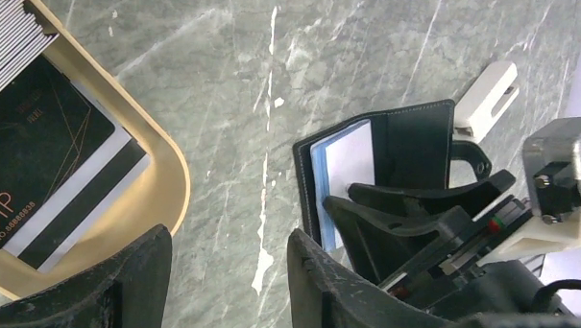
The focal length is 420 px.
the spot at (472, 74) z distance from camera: 474 millimetres
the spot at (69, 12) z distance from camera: 198 millimetres
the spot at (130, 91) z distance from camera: 227 millimetres
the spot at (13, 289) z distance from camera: 172 millimetres
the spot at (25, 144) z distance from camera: 188 millimetres
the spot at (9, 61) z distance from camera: 137 millimetres
